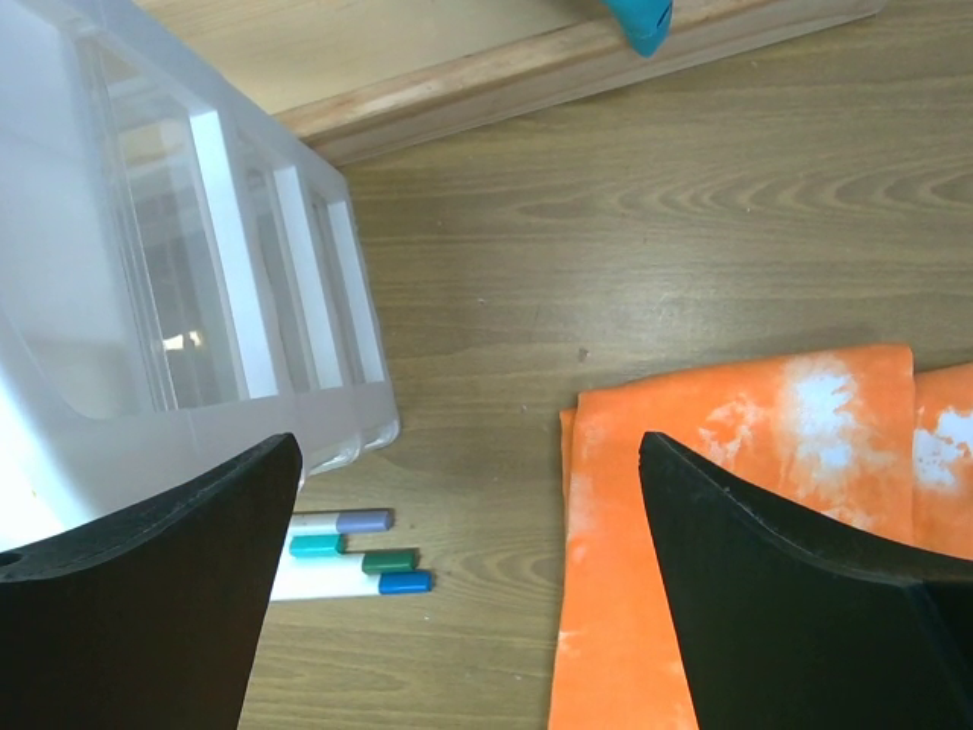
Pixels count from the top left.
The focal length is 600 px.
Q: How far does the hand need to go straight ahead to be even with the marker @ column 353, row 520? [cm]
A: About 8.0 centimetres, forward only.
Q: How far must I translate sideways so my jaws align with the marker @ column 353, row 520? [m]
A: For the marker @ column 353, row 520: 0.075 metres left.
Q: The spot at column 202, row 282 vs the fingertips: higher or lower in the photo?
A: The spot at column 202, row 282 is higher in the photo.
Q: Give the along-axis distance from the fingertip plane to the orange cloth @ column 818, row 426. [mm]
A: About 85 millimetres along the axis.
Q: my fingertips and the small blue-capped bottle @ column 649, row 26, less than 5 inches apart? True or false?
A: false
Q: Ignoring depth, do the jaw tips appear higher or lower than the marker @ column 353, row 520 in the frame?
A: In the frame, the jaw tips appear higher than the marker @ column 353, row 520.
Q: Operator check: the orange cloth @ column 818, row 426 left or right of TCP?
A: Going by the photo, right.
